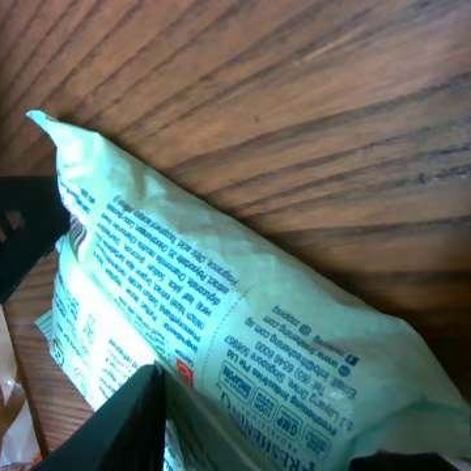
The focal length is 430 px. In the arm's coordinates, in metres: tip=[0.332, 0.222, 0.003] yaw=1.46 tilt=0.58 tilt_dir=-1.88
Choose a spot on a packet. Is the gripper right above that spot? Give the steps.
Packet: at (314, 373)
Where the gripper would land: (255, 389)
Gap right in the image ≈ 0.017 m
Gap up in the image ≈ 0.016 m
Image right, in the arm's axes = (cos(yaw), sin(yaw)) = (cos(1.46), sin(1.46)) = (0.111, 0.994)
Image up, in the arm's axes = (-sin(yaw), cos(yaw)) = (-0.994, 0.111)
Move = gap right · image right + gap up · image up = 0.017 · (0.111, 0.994) + 0.016 · (-0.994, 0.111) = (-0.014, 0.019) m
New position = tip + move = (0.332, 0.222) + (-0.014, 0.019) = (0.318, 0.241) m
Distance to move = √((-0.014)² + 0.019²) = 0.024 m
Lined up (within 0.02 m)? 0.024 ≥ 0.02, so no
